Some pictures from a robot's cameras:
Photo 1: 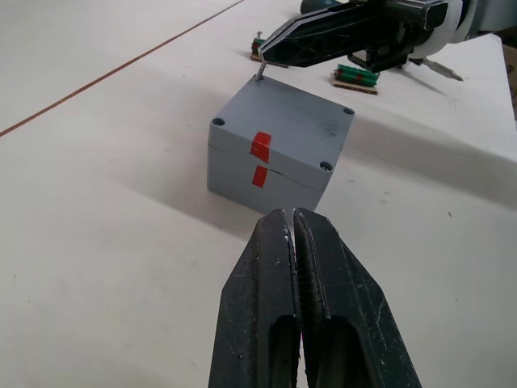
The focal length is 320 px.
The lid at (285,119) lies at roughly 19.6 cm from the camera.
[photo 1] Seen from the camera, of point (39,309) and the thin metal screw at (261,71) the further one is the thin metal screw at (261,71).
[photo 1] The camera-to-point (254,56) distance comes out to 34.4 cm.
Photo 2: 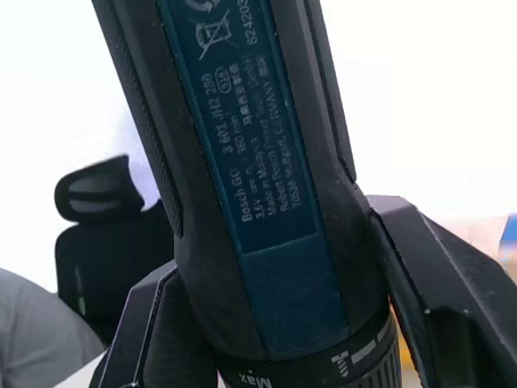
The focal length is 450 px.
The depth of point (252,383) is 7.8 cm.
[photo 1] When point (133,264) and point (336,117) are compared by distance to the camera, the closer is point (133,264).
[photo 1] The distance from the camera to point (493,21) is 22.4 cm.
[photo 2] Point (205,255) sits 7.0 cm from the camera.
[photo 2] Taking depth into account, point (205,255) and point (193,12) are 3.5 cm apart.
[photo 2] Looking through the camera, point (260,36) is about 6.2 cm away.
